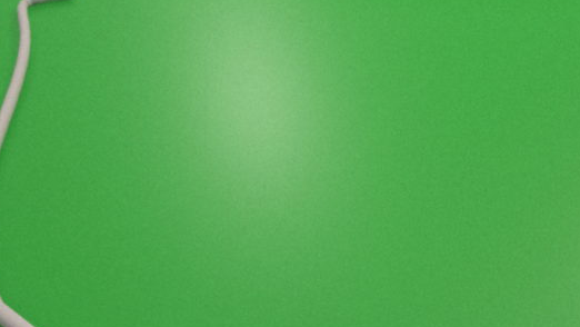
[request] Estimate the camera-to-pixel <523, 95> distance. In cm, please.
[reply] approximately 23.6 cm
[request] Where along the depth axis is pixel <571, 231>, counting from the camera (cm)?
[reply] approximately 18.4 cm
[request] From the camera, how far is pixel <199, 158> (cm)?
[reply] approximately 23.3 cm
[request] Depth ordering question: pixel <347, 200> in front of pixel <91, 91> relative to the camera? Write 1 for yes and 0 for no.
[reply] 1
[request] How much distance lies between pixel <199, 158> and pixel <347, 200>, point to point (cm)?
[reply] approximately 6.7 cm
